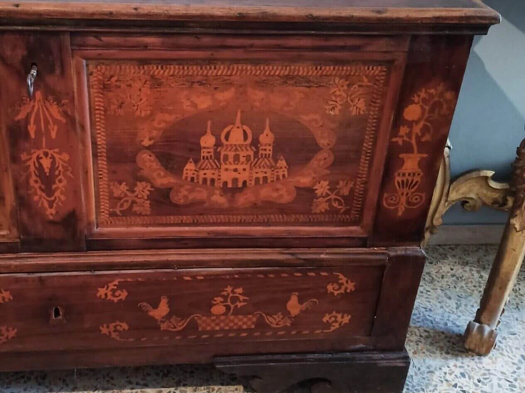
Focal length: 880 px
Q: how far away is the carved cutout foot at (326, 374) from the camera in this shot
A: It's 1523 millimeters away.
